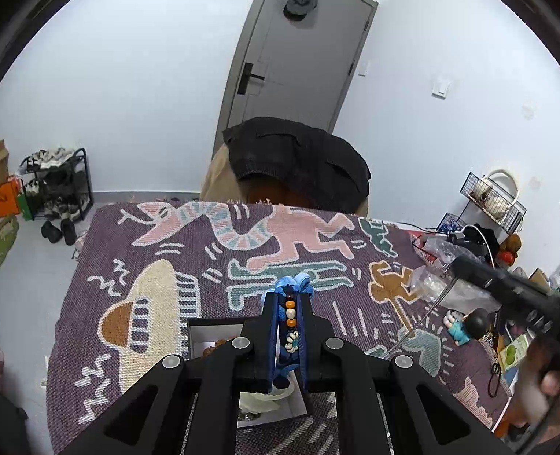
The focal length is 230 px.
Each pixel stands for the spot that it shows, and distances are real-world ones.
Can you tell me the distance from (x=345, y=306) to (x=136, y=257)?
1.146 ft

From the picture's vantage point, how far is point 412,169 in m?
1.009

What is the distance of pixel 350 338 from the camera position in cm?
29.2

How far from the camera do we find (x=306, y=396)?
0.170m

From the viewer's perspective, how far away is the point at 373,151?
128.3 centimetres

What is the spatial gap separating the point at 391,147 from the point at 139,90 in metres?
1.637

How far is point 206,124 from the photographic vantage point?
4.610 ft

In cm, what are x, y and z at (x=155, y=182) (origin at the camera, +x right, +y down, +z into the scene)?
(-96.2, -36.2, 153.6)

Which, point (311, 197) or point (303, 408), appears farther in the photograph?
point (311, 197)

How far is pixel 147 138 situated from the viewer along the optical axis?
130.7cm

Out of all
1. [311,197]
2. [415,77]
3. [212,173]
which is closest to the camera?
[212,173]

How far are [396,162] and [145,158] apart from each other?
1666 mm

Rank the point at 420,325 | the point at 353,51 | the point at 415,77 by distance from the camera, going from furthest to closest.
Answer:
1. the point at 353,51
2. the point at 415,77
3. the point at 420,325

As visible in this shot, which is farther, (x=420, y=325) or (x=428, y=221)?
(x=428, y=221)

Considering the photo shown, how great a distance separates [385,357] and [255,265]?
10.13 inches

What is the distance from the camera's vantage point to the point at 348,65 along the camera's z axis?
1.355 m

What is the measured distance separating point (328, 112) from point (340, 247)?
149.5cm

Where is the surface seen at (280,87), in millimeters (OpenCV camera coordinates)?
(-5, -989, 1378)

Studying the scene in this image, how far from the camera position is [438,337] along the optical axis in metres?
0.322

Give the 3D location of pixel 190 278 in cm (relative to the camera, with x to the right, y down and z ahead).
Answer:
(-13.2, 7.4, 30.9)

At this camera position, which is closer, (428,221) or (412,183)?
(428,221)

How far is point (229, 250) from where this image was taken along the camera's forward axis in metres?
0.379
